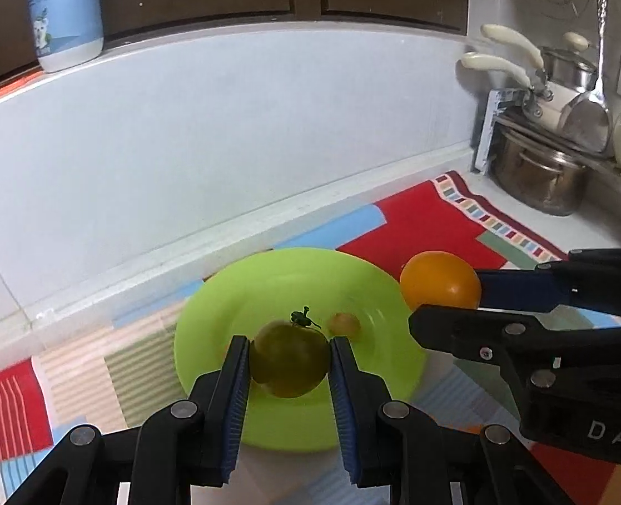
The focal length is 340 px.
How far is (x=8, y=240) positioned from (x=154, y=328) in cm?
16.2

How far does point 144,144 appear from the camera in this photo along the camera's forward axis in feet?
0.81

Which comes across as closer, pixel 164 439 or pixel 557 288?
pixel 164 439

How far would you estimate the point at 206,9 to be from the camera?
0.872 ft

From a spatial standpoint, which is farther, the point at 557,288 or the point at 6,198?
the point at 6,198

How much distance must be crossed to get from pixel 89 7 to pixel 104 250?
21.5 centimetres

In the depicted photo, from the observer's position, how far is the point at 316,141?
360 millimetres

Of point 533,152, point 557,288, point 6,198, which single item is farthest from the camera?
point 533,152

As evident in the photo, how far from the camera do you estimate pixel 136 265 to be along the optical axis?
0.30m

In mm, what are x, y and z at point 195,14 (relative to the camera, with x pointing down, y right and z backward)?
(-236, -109, -263)

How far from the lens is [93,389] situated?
0.798 ft

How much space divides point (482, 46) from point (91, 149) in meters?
0.59

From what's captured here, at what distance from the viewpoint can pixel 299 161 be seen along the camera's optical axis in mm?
361

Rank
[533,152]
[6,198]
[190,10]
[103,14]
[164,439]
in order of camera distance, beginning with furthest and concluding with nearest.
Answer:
[533,152]
[190,10]
[103,14]
[6,198]
[164,439]

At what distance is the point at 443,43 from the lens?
394 millimetres

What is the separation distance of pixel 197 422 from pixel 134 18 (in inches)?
13.06

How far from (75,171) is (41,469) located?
0.24 meters

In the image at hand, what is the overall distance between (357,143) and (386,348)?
0.25 meters

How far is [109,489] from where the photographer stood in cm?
5.6

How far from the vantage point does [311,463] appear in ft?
0.69

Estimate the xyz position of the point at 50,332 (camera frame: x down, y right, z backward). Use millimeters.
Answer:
(76, -248, -252)

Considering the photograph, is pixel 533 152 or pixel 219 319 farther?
pixel 533 152

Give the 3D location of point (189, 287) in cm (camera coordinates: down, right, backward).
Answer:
(3.5, -12.2, -32.8)
